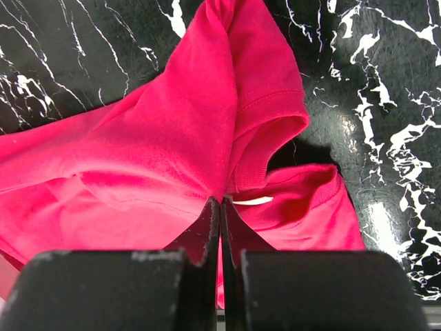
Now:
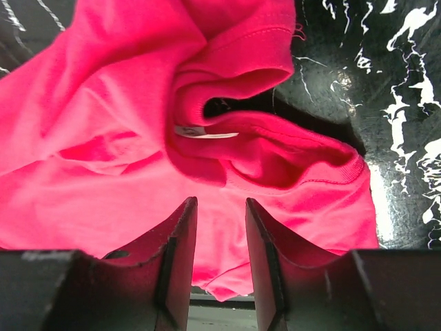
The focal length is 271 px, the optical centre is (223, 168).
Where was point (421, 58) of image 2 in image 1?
[375, 68]
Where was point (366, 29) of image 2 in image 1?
[334, 49]
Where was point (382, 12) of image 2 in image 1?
[343, 37]
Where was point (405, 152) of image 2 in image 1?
[376, 144]
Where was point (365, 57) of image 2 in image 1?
[336, 69]
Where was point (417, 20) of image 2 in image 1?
[367, 42]
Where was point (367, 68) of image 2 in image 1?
[338, 77]
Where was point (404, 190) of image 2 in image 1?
[381, 179]
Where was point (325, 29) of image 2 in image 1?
[305, 49]
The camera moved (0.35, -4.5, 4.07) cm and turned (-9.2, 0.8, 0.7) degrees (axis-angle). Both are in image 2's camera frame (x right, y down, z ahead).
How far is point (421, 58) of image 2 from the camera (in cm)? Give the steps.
Match in image 1: (375, 68)
Lens distortion: small
Without the rotation = (375, 68) rotated by (9.2, -0.8, -0.7) degrees = (380, 14)
Disparity in y = 14 - 58 = -44 px
Pixels from centre = 14 - 168 = -154 px
Depth = (focal length * move down - pixels from centre * move ahead) / disparity = (271 * (-4.5) - (-154) * 4.07) / (-44) = (-1219.5 - (-626.78)) / (-44) = -592.72 / (-44) = 13.5 cm
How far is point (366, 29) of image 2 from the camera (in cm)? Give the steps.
Match in image 1: (334, 49)
Lens distortion: small
Without the rotation = (334, 49) rotated by (9.2, -0.8, -0.7) degrees = (338, -8)
Disparity in y = -8 - 29 = -37 px
Pixels from centre = -8 - 168 = -176 px
Depth = (focal length * move down - pixels from centre * move ahead) / disparity = (271 * (-4.5) - (-176) * 4.07) / (-37) = (-1219.5 - (-716.32)) / (-37) = -503.18 / (-37) = 13.6 cm
